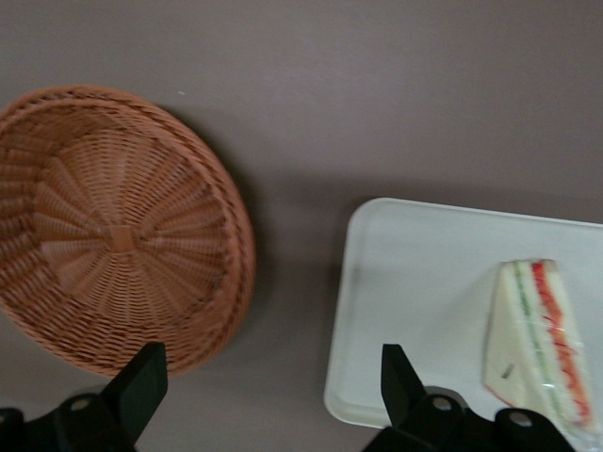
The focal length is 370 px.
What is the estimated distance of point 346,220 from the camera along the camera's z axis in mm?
366

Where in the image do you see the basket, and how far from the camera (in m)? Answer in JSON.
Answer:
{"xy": [122, 237], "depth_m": 0.384}

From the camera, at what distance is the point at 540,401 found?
0.301 m

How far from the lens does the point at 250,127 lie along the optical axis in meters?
0.352

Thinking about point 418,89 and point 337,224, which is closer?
point 418,89

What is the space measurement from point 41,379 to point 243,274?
353 millimetres

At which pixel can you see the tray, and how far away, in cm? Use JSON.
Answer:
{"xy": [414, 282], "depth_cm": 37.4}

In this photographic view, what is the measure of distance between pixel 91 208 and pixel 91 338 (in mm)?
146

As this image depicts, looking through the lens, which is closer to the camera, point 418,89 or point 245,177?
point 418,89

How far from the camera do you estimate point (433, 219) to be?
1.161ft

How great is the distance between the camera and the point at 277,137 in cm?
35.1

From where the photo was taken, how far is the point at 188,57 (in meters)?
0.341

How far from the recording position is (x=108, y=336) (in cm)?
40.9

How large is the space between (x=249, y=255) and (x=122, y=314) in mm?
195

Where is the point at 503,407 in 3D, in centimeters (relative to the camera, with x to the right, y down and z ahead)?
(22.5, 19.9, 41.0)

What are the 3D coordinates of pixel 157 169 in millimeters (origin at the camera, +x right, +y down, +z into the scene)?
(-144, -61, 359)

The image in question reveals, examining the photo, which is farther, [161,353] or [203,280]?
[203,280]

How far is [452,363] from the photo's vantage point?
0.394 meters

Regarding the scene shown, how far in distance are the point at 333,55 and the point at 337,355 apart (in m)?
0.308
